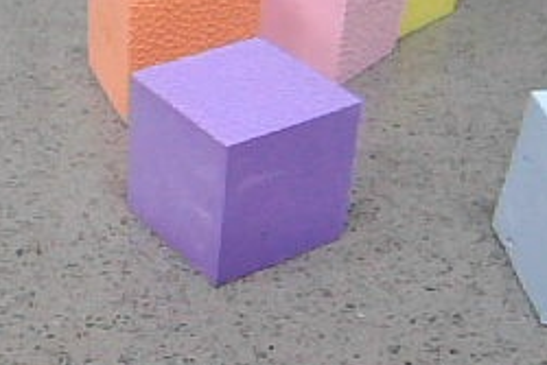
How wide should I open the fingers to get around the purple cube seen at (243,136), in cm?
8.2
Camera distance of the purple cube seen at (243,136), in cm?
35.3
